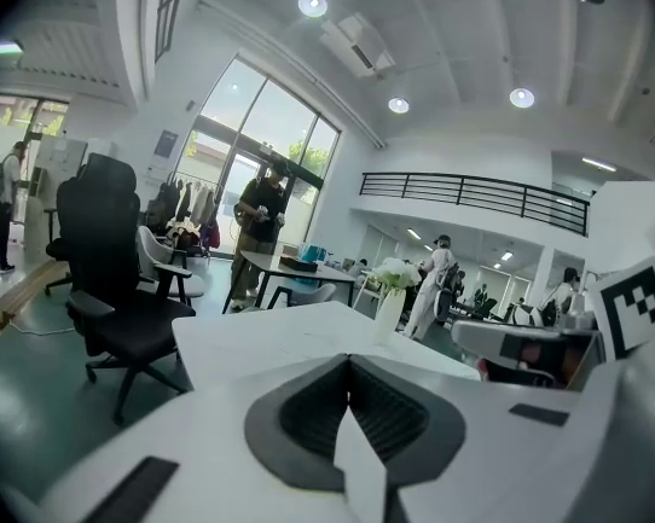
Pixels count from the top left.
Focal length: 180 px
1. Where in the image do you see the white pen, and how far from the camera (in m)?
I don't see a white pen.
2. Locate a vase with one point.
(x=394, y=294)
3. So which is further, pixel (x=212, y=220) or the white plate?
No white plate in view, so I can't say.
